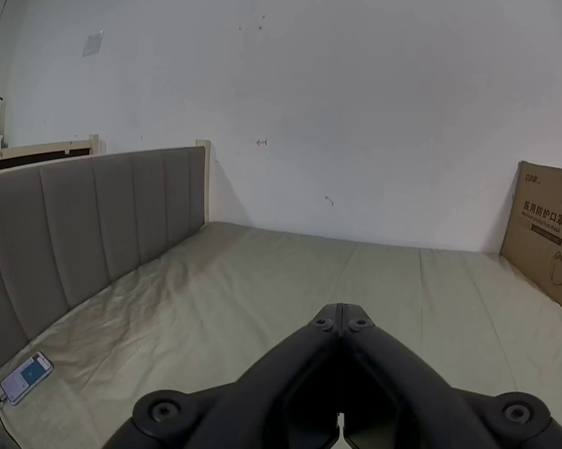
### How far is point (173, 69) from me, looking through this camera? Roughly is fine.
113 cm

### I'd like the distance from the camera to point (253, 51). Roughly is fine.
101 cm

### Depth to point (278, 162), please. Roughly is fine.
114 cm

